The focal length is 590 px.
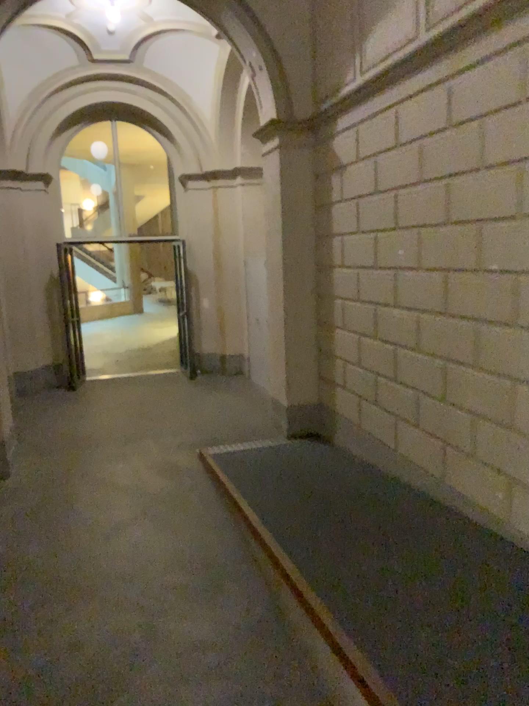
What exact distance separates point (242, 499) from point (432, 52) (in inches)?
122

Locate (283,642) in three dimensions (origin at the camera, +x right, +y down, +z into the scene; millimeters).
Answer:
(90, 1436, 2914)

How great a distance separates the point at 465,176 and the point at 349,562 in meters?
2.24

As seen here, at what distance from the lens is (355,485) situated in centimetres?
440

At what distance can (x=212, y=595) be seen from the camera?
3.33 metres

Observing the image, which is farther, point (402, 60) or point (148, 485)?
point (148, 485)

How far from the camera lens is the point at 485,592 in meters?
2.72

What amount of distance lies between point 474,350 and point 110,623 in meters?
2.52

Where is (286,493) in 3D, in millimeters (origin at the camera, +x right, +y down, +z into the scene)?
(151, 1028, 4262)

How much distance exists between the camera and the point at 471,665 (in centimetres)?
221

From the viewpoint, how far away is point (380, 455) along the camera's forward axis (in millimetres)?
4805

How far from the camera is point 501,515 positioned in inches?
131

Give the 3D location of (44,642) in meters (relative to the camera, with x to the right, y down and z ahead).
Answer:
(-1.12, 1.47, 2.99)

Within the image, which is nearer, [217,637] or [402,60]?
[217,637]

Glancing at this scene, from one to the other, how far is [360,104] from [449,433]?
258 centimetres

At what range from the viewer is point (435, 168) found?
12.1 feet

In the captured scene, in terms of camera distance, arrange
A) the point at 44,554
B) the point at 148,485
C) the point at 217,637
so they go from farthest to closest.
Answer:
the point at 148,485
the point at 44,554
the point at 217,637

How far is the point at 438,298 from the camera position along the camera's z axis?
3.78 meters

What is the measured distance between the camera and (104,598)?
3.35 meters

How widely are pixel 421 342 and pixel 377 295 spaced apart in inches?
29.5

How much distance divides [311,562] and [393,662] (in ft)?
3.05

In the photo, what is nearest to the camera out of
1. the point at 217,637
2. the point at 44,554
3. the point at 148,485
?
the point at 217,637
